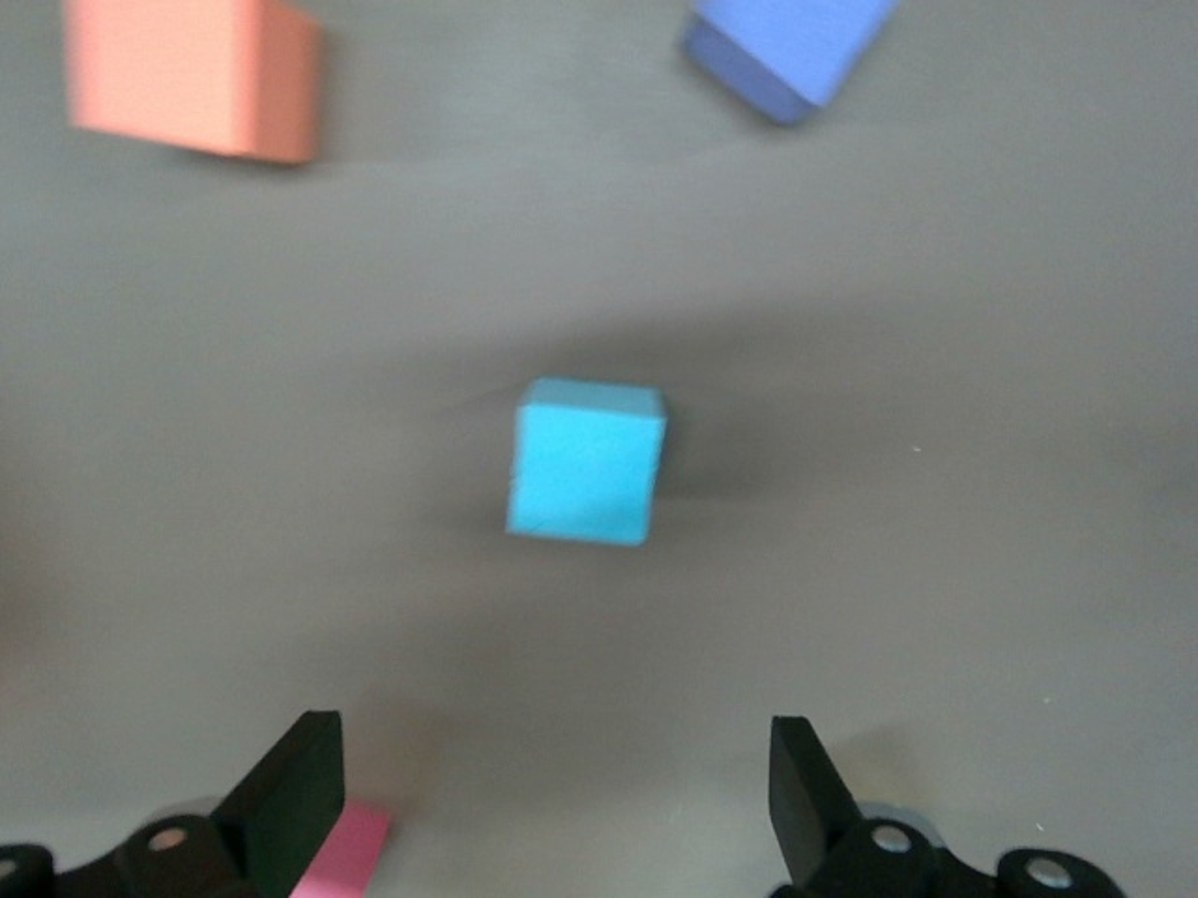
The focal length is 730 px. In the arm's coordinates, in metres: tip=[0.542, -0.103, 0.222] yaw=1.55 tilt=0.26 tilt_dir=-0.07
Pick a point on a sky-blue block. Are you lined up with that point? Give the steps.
Sky-blue block: at (588, 438)
Spot straight below the gripper: (585, 470)
Gap right in the picture ≈ 0.002 m
Gap up in the picture ≈ 0.014 m
Picture right, in the arm's axes = (cos(yaw), sin(yaw)) = (cos(1.55), sin(1.55)) = (0.021, 1.000)
Picture up, in the arm's axes = (-sin(yaw), cos(yaw)) = (-1.000, 0.021)
Move = gap right * picture right + gap up * picture up = 0.002 * (0.021, 1.000) + 0.014 * (-1.000, 0.021) = (-0.014, 0.002) m
Target = tip + move = (0.542, -0.103) + (-0.014, 0.002) = (0.528, -0.101) m
Length of the move = sqrt((-0.014)^2 + 0.002^2) = 0.014 m
Lined up (within 0.02 m)? 0.014 < 0.02, so yes
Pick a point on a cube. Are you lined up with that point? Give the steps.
Cube: at (343, 865)
Spot straight below the gripper: (585, 470)
Gap right in the picture ≈ -0.147 m
Gap up in the picture ≈ -0.248 m
Picture right, in the arm's axes = (cos(yaw), sin(yaw)) = (cos(1.55), sin(1.55)) = (0.021, 1.000)
Picture up, in the arm's axes = (-sin(yaw), cos(yaw)) = (-1.000, 0.021)
Move = gap right * picture right + gap up * picture up = -0.147 * (0.021, 1.000) + (-0.248) * (-1.000, 0.021) = (0.245, -0.152) m
Target = tip + move = (0.542, -0.103) + (0.245, -0.152) = (0.787, -0.255) m
Length of the move = sqrt(0.245^2 + (-0.152)^2) = 0.288 m
Lined up (within 0.02 m)? 0.288 >= 0.02, so no
